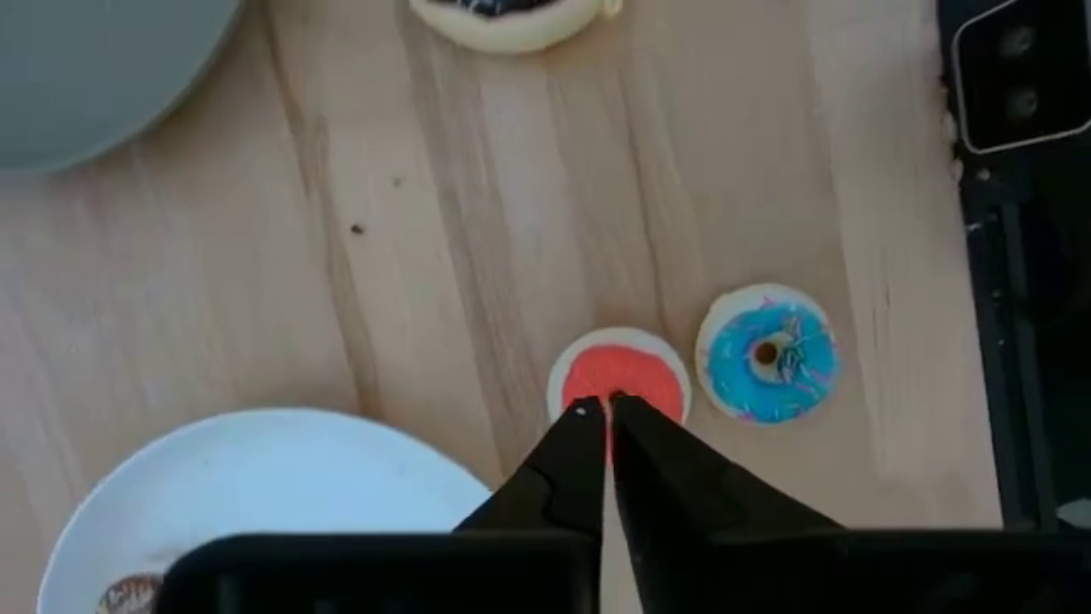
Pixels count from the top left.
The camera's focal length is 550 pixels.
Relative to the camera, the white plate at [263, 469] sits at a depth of twenty-one centimetres.
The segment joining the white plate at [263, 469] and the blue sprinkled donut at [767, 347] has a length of nineteen centimetres.
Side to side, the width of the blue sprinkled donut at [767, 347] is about five centimetres.
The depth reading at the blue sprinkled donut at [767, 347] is nineteen centimetres.
